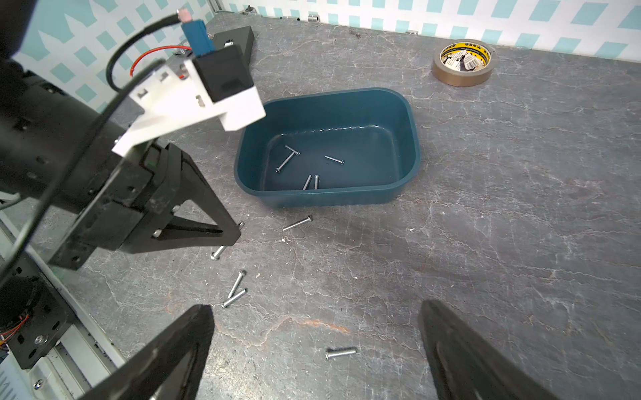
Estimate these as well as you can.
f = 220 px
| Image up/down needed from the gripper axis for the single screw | down |
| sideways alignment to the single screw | right: 2.7 cm |
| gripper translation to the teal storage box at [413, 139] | right: 12.2 cm, up: 1.8 cm, forward: 22.3 cm |
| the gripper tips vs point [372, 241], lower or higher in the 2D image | lower |
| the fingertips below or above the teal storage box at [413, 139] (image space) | below |
